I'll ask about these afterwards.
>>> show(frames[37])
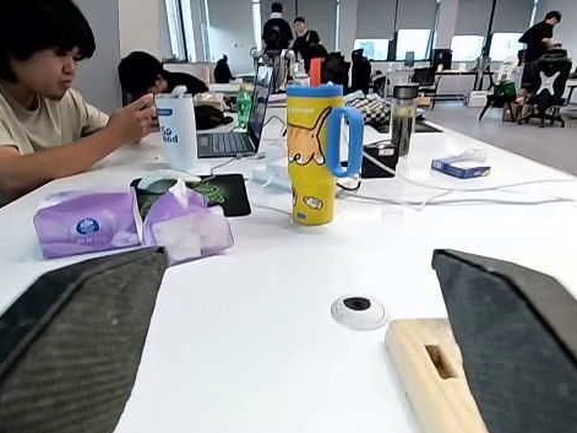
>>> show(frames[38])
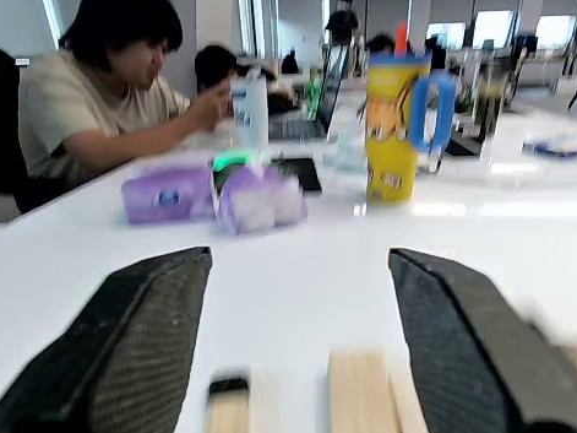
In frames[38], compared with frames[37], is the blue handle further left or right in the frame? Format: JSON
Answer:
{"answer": "right"}
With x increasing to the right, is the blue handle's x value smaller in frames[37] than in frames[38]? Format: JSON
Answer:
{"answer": "yes"}
